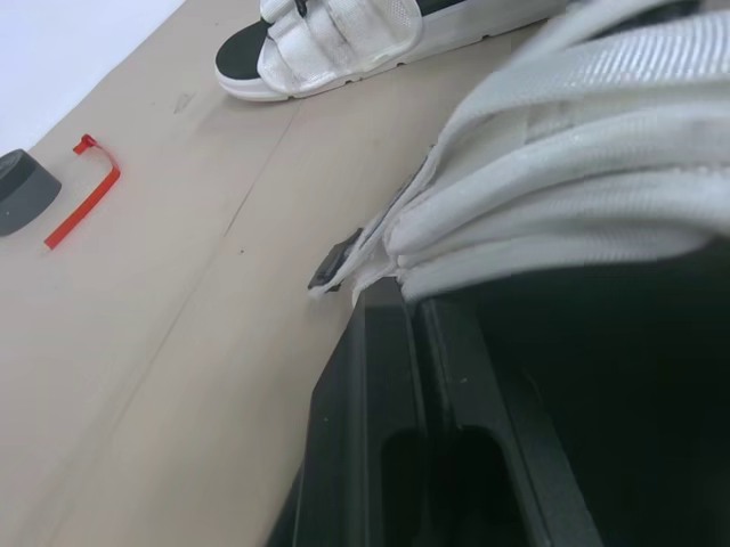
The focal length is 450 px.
Q1. Could you figure out which of point <45, 258> and point <183, 275> is farther away?
A1. point <45, 258>

Q2. Could you figure out which of point <257, 398> and point <252, 290> is farther away?
A2. point <252, 290>

Q3. Could you figure out which of point <434, 68> and point <473, 258> is farther away?
A3. point <434, 68>

Q4. Depth of point <473, 123> from the viewer?
A4. 7.4 centimetres

Q5. What is the true 3D distance from point <434, 68> to point <252, 290>?
A5. 15.3 centimetres

